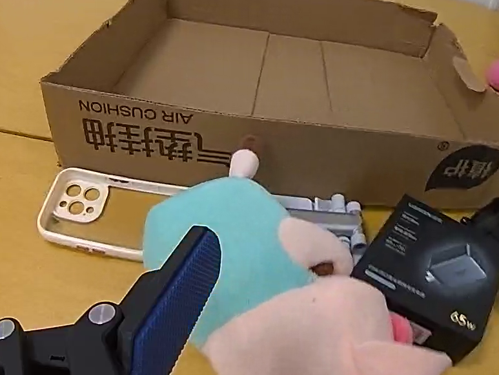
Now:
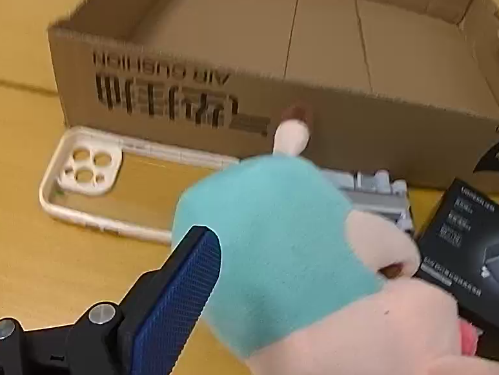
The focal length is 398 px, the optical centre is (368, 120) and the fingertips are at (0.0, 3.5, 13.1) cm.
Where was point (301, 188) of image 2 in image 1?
[241, 200]
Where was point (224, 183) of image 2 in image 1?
[178, 199]
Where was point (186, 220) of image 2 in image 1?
[153, 228]
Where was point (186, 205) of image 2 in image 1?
[151, 221]
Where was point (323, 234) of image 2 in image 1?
[259, 237]
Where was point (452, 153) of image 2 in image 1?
[400, 173]
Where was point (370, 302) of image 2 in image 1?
[299, 293]
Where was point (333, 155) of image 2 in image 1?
[291, 181]
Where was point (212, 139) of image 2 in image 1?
[183, 172]
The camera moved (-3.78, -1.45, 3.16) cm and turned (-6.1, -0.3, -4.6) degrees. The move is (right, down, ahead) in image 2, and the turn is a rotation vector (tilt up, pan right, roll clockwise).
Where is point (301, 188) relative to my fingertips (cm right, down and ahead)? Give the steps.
Match in image 1: (241, 200)
Lens distortion: too large to triangulate
Depth ≈ 16.6 cm
Right of the camera = (x − centre x) × depth ÷ focal length = (301 − 368) × 16.6 ÷ 398 = -2.8 cm
Down from the camera = (y − centre y) × depth ÷ focal length = (188 − 120) × 16.6 ÷ 398 = 2.8 cm
From the fingertips = (right, down, depth) − fingertips = (-2.8, 2.8, 16.6) − (0.0, 3.5, 13.1) = (-2.8, -0.7, 3.5) cm
Between the fingers? no
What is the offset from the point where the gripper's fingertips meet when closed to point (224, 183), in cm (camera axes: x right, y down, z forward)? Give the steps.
Match in image 1: (178, 199)
Lens distortion: too large to triangulate
Depth ≈ 16.4 cm
Right of the camera ≈ -6.3 cm
Down from the camera ≈ 2.8 cm
From the fingertips = (right, down, depth) − fingertips = (-6.3, 2.8, 16.4) − (0.0, 3.5, 13.1) = (-6.3, -0.7, 3.3) cm
Between the fingers? no
